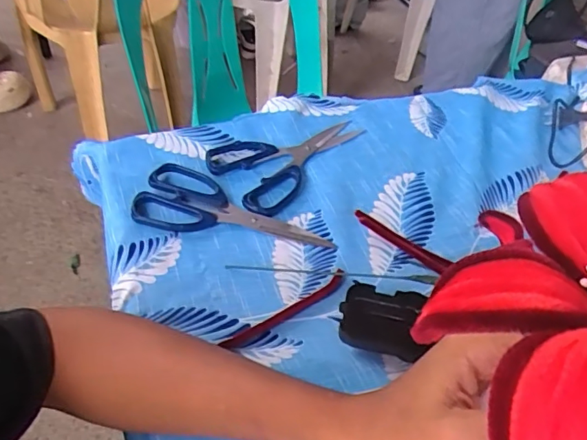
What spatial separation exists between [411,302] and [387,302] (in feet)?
0.06

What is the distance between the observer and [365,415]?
9.90 inches

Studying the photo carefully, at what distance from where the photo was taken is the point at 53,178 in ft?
4.44

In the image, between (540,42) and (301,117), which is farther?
(540,42)

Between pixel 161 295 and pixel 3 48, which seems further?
pixel 3 48

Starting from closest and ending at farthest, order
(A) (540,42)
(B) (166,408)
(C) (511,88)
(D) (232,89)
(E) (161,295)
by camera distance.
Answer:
(B) (166,408), (E) (161,295), (C) (511,88), (D) (232,89), (A) (540,42)

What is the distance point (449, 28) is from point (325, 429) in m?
1.34

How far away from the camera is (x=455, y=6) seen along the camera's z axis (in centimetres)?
133.2

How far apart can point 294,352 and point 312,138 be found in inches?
9.87

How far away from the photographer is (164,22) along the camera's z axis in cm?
124.9

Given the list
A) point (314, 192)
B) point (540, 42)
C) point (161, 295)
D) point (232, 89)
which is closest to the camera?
point (161, 295)

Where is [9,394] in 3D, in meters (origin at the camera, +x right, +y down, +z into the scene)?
(-0.168, 0.103, 0.314)

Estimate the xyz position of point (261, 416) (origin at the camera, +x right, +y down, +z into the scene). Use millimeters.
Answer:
(-17, 107, 284)

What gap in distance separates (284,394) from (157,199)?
0.26 m

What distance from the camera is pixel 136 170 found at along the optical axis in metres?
0.50

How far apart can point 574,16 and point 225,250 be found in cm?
107.8

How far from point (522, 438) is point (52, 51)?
5.761 feet

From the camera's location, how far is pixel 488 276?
17.1 centimetres

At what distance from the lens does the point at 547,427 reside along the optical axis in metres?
0.14

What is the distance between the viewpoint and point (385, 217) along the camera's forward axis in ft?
1.64

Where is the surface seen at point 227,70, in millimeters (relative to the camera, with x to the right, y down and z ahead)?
(-129, -294, 1028)

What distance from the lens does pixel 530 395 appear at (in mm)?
140

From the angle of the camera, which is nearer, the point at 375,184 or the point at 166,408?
the point at 166,408
